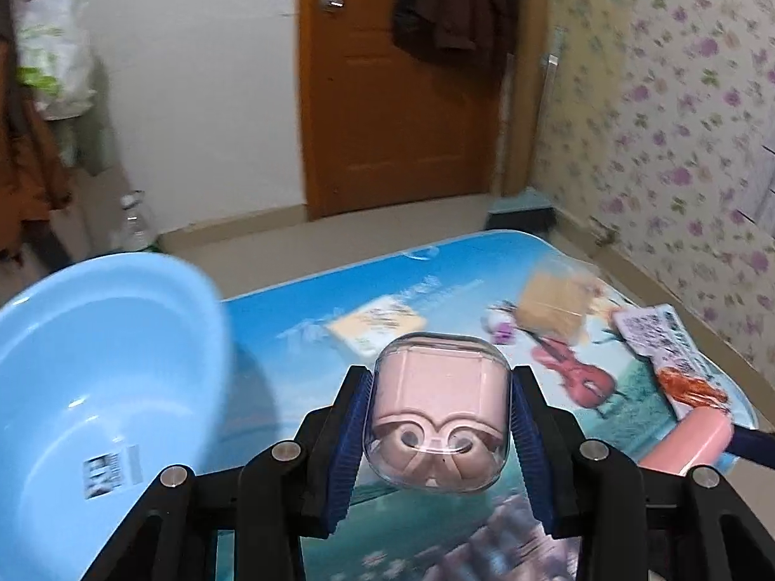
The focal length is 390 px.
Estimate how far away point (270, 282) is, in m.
1.26
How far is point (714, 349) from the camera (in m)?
1.03
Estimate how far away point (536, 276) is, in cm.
36.0
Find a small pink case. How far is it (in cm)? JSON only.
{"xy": [435, 431], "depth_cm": 9.4}
